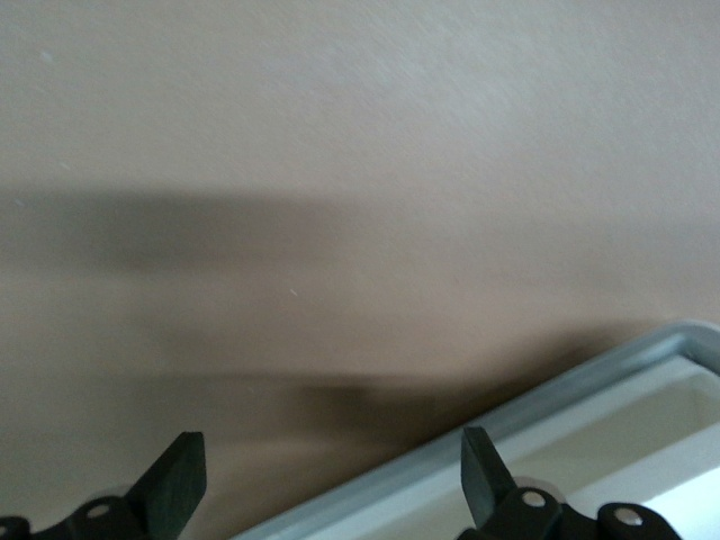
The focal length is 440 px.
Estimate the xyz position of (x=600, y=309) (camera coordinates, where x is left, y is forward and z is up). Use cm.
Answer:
(-10.7, 19.6, -1.6)

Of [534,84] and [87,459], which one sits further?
[87,459]

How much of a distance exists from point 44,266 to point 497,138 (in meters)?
0.18

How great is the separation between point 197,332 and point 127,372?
0.116ft

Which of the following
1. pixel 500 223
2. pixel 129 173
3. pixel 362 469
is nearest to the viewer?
pixel 129 173

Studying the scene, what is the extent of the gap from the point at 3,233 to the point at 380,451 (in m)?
0.18

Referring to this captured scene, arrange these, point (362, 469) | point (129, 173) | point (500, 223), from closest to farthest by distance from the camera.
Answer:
point (129, 173)
point (500, 223)
point (362, 469)

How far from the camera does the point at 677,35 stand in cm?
16.3

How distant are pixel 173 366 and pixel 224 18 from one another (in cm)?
13.5

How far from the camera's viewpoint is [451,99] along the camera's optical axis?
6.37 inches

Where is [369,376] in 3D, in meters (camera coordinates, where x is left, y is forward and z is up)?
(-0.003, 0.194, -0.045)

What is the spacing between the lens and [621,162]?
0.576ft

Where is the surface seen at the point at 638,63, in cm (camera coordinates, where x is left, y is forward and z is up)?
(-10.5, 16.4, 8.0)

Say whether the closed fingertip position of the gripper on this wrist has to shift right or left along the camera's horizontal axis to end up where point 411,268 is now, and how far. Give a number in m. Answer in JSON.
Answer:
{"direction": "right", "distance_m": 0.030}

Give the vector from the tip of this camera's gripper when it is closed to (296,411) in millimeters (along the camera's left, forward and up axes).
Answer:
(20, 32, 1)

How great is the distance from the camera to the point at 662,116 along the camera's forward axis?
171mm

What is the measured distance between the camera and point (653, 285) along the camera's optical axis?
194 mm

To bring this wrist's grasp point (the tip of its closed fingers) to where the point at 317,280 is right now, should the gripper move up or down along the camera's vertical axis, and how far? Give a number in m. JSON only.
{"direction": "up", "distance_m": 0.060}

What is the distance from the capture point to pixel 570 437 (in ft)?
0.58

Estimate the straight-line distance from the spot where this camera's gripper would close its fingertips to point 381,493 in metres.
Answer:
0.04

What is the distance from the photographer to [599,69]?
164 millimetres

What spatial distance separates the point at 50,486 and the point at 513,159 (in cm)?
24.7

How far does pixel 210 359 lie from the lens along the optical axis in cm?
18.4

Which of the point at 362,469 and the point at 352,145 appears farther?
the point at 362,469

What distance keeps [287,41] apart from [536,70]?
0.09m

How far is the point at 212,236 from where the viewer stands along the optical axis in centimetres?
16.8

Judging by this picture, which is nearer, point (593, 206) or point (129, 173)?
point (129, 173)
